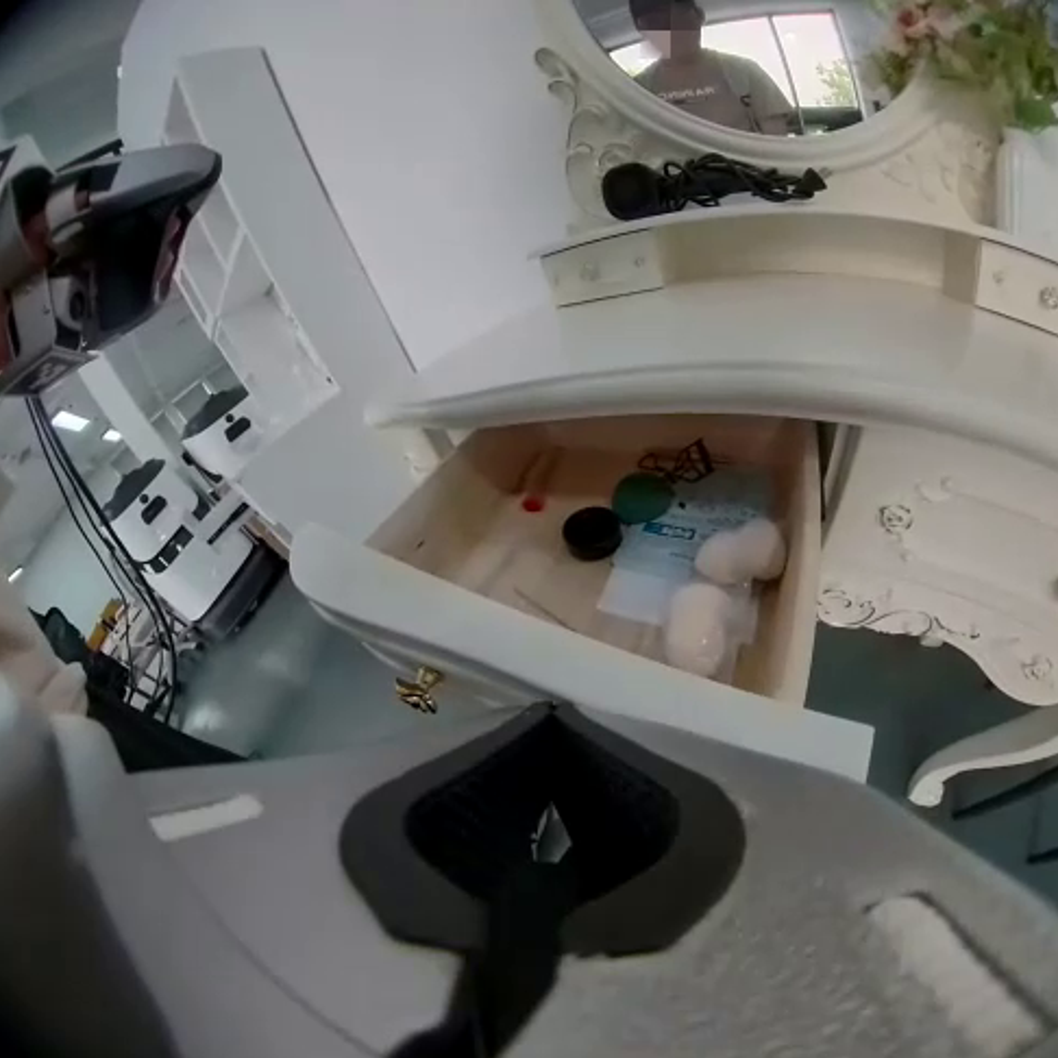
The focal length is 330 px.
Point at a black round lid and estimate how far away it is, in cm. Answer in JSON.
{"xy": [593, 532], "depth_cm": 27.7}
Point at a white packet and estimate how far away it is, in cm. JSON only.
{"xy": [680, 545], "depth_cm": 24.7}
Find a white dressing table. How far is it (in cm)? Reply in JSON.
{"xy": [791, 327], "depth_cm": 16.6}
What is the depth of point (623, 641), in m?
0.218
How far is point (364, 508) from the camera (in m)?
0.879
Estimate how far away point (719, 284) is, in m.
0.306
